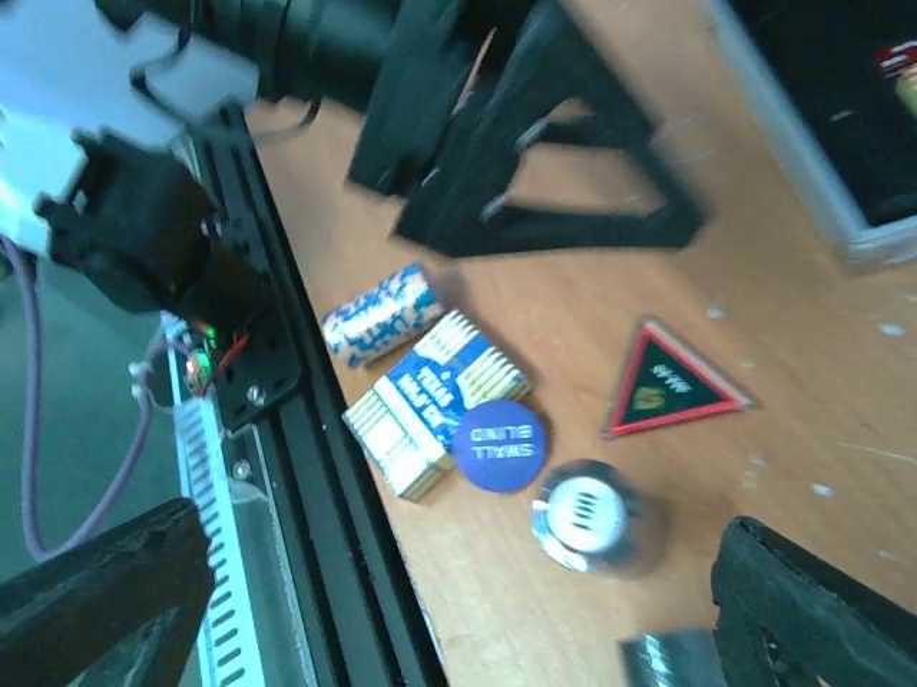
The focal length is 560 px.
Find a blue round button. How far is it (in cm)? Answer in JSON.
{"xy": [502, 437], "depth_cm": 28.3}
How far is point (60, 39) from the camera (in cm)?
52.6
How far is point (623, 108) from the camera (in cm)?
14.1
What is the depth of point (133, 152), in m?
0.32
